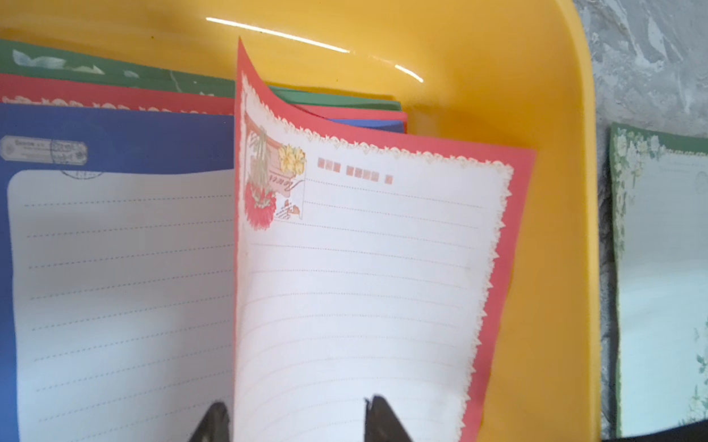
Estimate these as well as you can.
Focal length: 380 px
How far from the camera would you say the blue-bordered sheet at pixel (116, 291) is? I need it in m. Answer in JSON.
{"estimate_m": 0.124}
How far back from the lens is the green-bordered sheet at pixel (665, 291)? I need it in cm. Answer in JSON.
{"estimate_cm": 34.3}
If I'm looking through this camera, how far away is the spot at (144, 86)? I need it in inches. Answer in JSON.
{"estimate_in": 5.0}
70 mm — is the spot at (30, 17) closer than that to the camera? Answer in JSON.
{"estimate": false}
